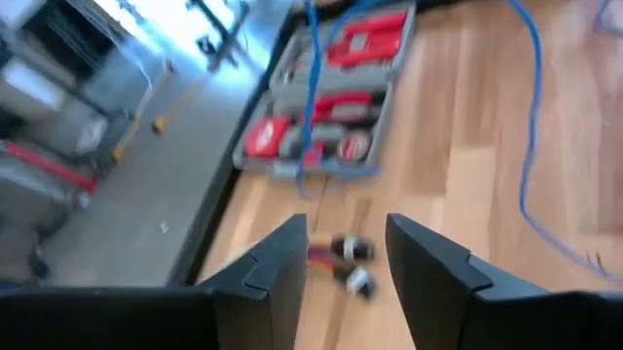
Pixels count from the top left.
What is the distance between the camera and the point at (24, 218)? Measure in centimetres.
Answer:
Estimated at 256.3 cm.
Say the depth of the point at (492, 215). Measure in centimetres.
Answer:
About 25.6 cm from the camera.
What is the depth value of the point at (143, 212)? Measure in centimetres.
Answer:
203.2 cm.
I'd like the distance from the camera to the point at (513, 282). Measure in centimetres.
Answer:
It's about 6.1 cm away.
